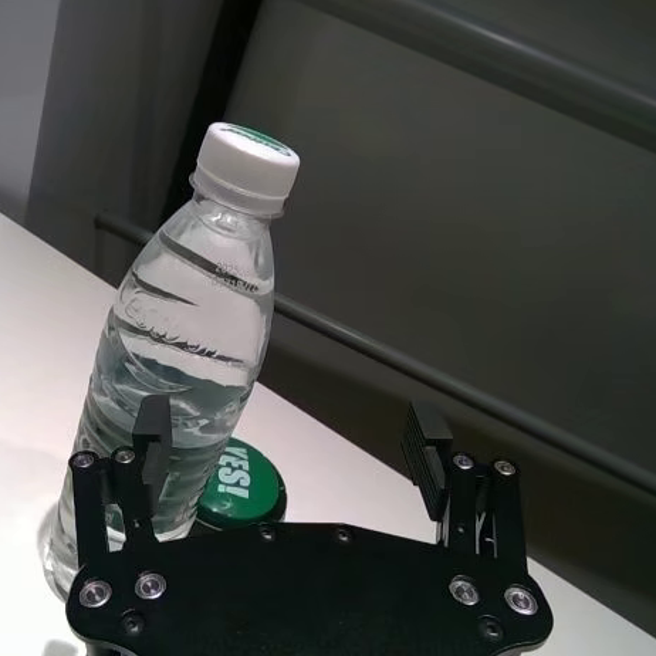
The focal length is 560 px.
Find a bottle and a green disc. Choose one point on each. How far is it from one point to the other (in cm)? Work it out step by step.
Bottle: at (169, 375), depth ≈ 18.3 cm
Green disc: at (236, 496), depth ≈ 31.1 cm
Difference in the image plane ≈ 7.6 cm
Depth difference = 31.1 - 18.3 = 12.8 cm
Distance = sqrt(difference in the image plane^2 + depth difference^2) = sqrt(7.6^2 + 12.8^2) = 14.9 cm
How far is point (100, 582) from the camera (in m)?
0.10
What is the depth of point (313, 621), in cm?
9.8
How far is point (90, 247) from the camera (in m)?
0.78
